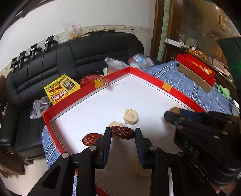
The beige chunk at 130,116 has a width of 2.4 cm.
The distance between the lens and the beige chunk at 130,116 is 15.2 cm.
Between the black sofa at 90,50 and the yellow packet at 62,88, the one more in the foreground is the yellow packet.
